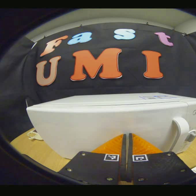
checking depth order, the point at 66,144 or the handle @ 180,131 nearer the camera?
The handle @ 180,131, it seems.
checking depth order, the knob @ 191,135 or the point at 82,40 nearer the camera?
The knob @ 191,135, it seems.
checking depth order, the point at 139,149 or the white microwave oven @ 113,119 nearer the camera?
The point at 139,149, it seems.
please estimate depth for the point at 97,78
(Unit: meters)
Maybe 0.63 meters.
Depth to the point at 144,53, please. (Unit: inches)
Estimated at 20 inches.
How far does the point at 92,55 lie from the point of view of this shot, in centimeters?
The point at 92,55 sits about 61 centimeters away.
